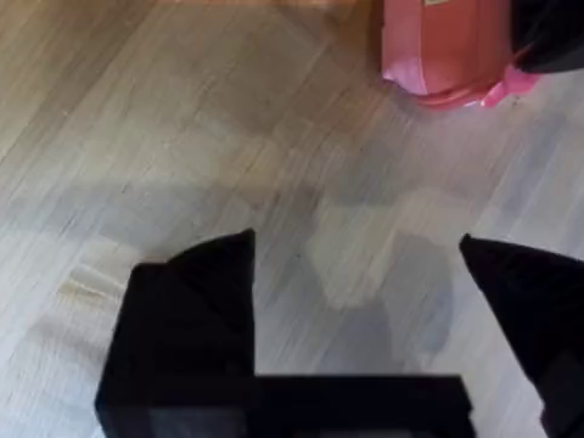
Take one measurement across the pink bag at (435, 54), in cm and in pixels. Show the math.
Actual size ≈ 6.5 cm
Endpoints: (381, 54), (512, 54)
Size in pixels = 512 - 381 = 131 px
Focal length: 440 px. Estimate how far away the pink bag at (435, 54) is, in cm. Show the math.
Depth = focal length × actual size / size in pixels = 440 × 6.5 / 131 = 21.8 cm
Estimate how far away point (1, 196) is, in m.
0.226
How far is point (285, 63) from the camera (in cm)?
26.1
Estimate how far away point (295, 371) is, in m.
0.243
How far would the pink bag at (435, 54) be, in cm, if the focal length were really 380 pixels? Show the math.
Depth = focal length × actual size / size in pixels = 380 × 6.5 / 131 = 18.9 cm
